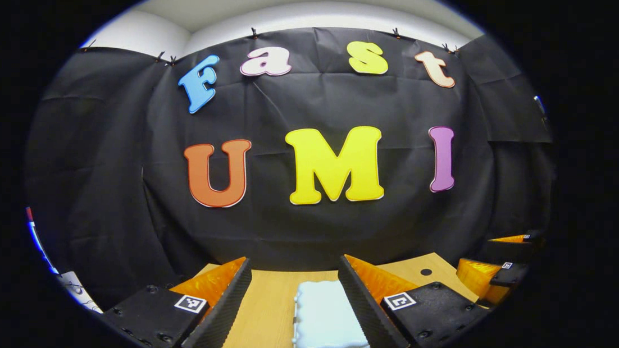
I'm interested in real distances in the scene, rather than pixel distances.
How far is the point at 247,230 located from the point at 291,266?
0.240 metres

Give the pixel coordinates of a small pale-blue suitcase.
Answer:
[326, 324]

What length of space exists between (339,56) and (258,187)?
2.270ft

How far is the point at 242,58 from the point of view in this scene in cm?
61.1

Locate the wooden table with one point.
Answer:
[265,326]

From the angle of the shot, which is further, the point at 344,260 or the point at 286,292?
the point at 286,292

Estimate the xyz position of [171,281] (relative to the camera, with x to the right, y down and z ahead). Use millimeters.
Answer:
(-632, 562, 485)

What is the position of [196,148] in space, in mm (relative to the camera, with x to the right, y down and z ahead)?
(-454, -124, 610)

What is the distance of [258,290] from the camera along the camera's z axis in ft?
1.571

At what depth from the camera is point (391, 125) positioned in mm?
574

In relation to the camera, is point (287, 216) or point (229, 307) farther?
point (287, 216)

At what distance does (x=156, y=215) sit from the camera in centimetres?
55.8

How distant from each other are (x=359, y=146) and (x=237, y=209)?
0.501 m

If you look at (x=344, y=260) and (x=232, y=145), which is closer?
(x=344, y=260)

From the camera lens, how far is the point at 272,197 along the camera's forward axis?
595 millimetres

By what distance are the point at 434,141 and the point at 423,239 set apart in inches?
17.77

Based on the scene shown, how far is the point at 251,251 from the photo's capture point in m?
0.602

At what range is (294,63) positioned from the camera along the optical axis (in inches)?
23.64

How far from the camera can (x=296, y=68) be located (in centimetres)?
60.0
